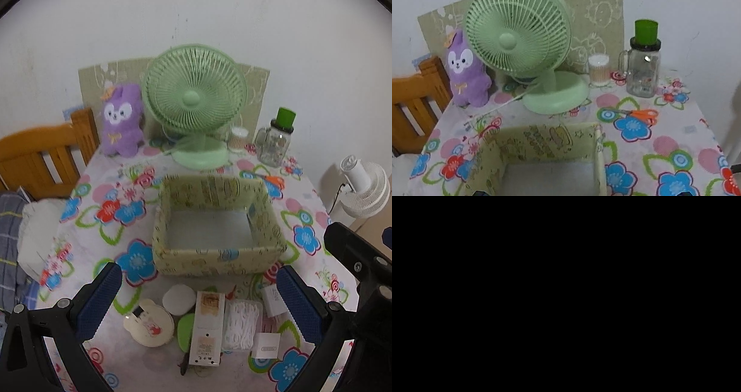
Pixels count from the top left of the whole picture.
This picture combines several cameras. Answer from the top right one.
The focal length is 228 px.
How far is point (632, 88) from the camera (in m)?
0.542
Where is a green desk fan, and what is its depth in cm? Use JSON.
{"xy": [525, 44], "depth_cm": 36.8}
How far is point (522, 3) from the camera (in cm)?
31.5
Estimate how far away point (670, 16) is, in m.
0.538
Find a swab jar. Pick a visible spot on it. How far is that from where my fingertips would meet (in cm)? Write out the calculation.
Where the fingertips would meet: at (584, 193), depth ~ 12.9 cm
Swab jar: at (599, 69), depth ~ 56.4 cm
Forward = object depth - fingertip depth = 56.4 - 12.9 = 43.5 cm
Right of the fingertips ~ 4.2 cm
Down from the fingertips ~ -19.3 cm
Total distance = sqrt(forward**2 + right**2 + down**2) = sqrt(43.5**2 + 4.2**2 + (-19.3)**2) = 47.8 cm
